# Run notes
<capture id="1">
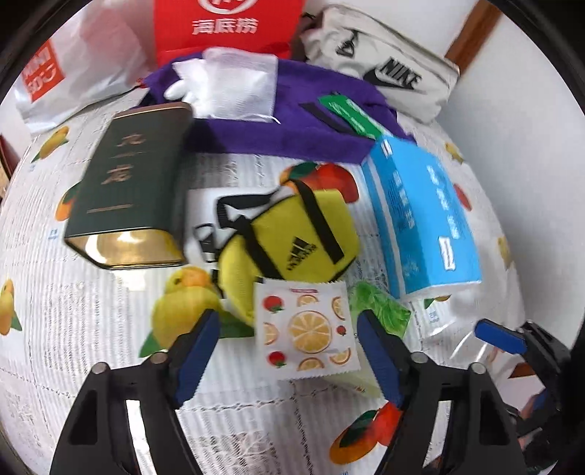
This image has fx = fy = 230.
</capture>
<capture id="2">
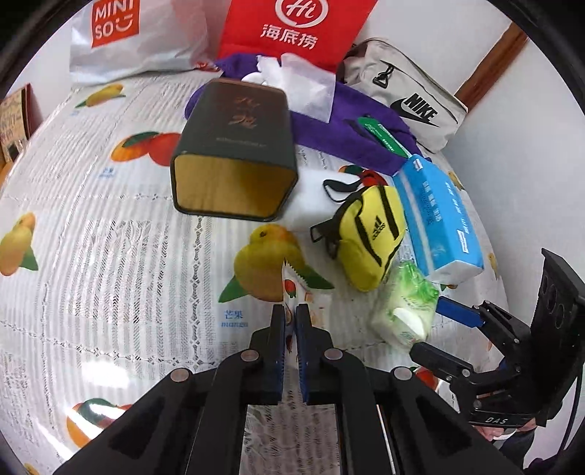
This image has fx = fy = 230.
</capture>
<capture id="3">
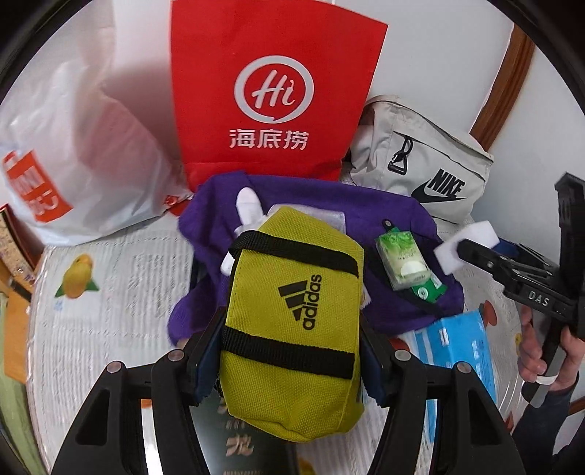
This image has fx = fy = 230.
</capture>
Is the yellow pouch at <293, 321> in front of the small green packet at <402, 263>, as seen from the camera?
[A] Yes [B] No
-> [A] Yes
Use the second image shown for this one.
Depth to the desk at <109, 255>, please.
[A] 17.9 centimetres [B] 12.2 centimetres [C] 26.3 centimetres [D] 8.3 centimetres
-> [B] 12.2 centimetres
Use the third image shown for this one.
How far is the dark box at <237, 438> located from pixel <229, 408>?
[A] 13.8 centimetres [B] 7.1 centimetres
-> [B] 7.1 centimetres
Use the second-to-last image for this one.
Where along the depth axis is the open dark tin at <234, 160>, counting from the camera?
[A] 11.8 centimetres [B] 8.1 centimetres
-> [A] 11.8 centimetres
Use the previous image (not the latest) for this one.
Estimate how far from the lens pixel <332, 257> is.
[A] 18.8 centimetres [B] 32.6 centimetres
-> [A] 18.8 centimetres
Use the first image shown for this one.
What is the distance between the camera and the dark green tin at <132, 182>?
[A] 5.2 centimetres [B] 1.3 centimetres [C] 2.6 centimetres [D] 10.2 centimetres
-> [D] 10.2 centimetres
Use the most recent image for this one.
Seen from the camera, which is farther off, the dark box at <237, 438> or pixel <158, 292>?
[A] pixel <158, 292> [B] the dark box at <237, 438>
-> [A] pixel <158, 292>
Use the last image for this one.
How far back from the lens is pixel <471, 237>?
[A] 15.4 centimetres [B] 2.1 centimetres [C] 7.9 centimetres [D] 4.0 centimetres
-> [A] 15.4 centimetres
